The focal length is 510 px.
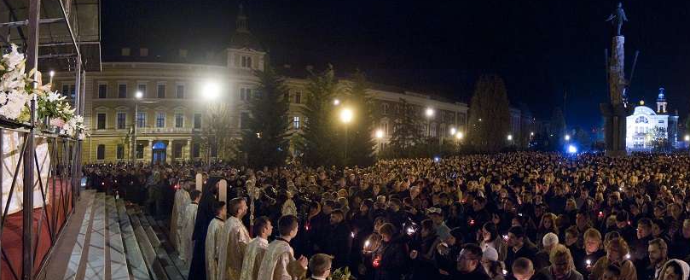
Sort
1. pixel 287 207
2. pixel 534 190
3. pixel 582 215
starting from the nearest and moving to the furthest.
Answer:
pixel 582 215 → pixel 287 207 → pixel 534 190

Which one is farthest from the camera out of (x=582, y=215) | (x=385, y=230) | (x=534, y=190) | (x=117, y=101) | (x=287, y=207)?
(x=117, y=101)

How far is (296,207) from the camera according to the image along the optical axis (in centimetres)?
1193

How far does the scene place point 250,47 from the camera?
2185 inches

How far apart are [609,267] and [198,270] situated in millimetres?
6383

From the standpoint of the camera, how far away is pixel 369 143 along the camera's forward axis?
39.6 meters

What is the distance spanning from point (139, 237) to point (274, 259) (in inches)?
322

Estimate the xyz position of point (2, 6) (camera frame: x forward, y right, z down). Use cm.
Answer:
(904, -610, -238)

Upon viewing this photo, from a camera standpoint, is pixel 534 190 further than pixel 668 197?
Yes

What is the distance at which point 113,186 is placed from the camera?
2180cm

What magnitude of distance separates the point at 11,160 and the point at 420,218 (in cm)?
691

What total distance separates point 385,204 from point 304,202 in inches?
83.1

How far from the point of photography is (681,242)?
7.57m

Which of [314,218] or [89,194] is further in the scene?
[89,194]

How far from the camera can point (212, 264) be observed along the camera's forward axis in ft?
26.2

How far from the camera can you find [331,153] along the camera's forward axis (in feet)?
119

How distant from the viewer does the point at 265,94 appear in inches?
1388

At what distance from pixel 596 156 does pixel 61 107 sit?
39726mm

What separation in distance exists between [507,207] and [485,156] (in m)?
32.8

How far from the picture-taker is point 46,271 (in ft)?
18.9

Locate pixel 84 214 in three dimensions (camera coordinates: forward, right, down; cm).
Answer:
(1132, -584, 167)

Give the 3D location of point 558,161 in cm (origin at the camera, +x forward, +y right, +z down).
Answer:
(3356, 1384, 142)

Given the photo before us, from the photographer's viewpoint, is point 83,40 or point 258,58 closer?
point 83,40
